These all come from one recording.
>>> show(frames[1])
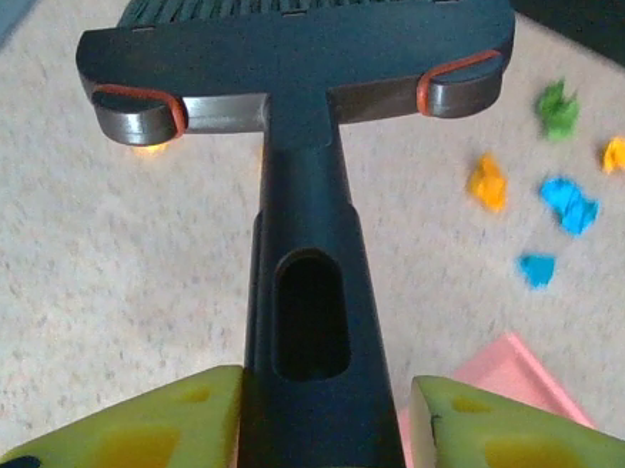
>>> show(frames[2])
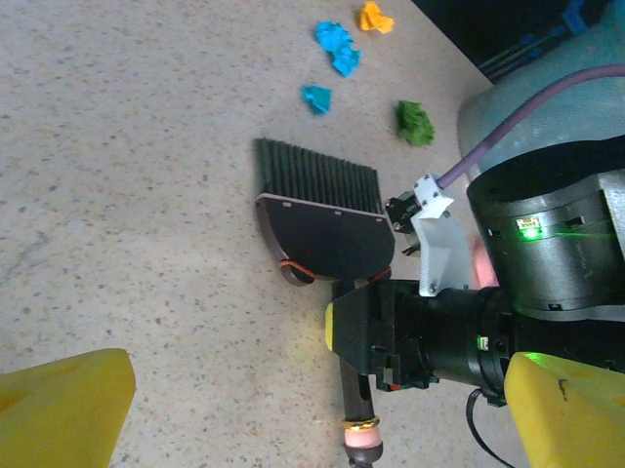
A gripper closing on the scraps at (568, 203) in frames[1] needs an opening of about 3.4 cm.
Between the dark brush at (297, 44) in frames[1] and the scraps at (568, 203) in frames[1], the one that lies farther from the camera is the scraps.
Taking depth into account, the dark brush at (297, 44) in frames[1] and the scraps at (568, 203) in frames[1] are 43.4 cm apart.
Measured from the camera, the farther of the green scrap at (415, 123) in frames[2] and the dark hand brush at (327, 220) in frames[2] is the green scrap.
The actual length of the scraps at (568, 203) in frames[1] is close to 5.9 cm.
